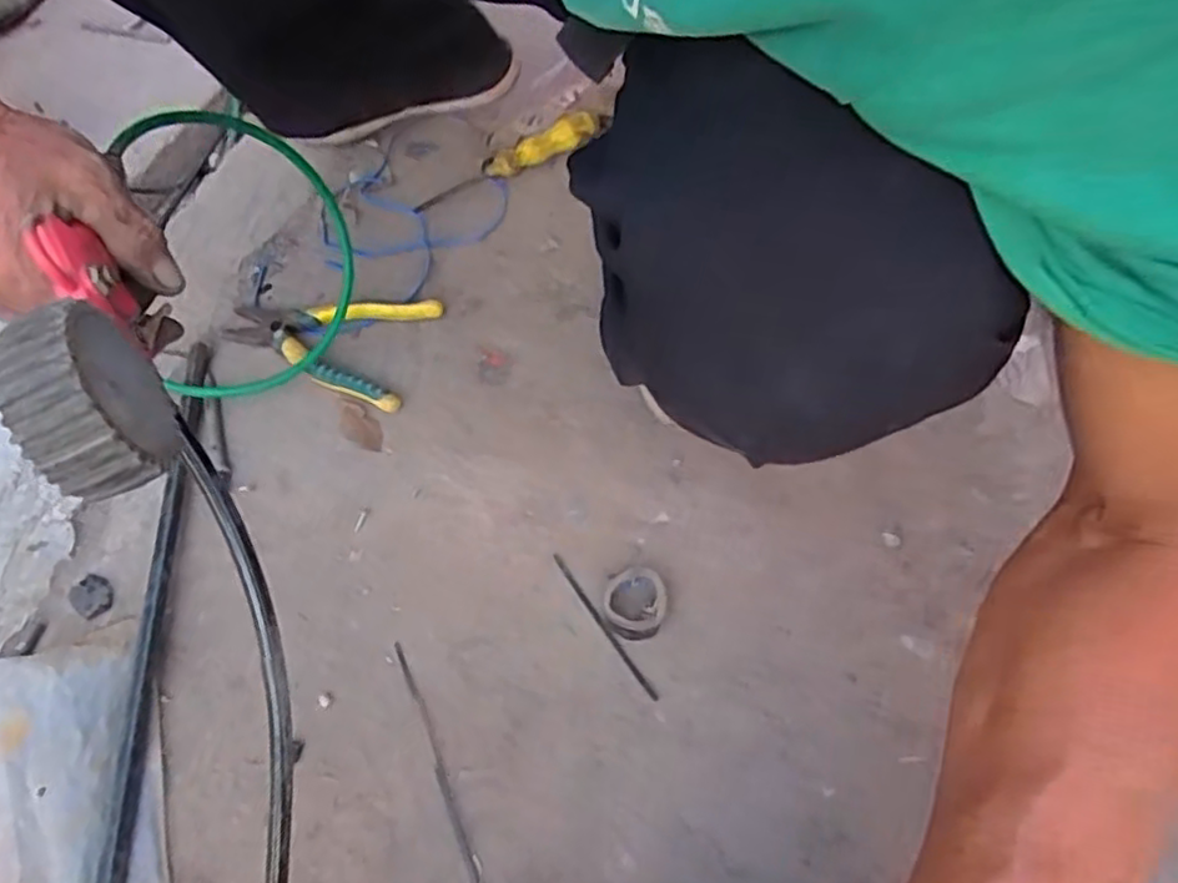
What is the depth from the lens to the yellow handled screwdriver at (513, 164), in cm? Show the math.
Edge pixels: (425, 209), (601, 114)
Physical span across the view ≈ 19.1 cm
Span in the image = √((601 - 425)² + (209 - 114)²) = 200 px
Focal length ≈ 800 px
Depth = focal length × physical span / span in the image = 800 × 19.1 / 200 = 76.4 cm
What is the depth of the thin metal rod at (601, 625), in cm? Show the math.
Edge pixels: (553, 555), (656, 701)
Physical span across the view ≈ 11.2 cm
Span in the image = √((656 - 553)² + (701 - 555)²) = 179 px
Depth = focal length × physical span / span in the image = 800 × 11.2 / 179 = 50.1 cm
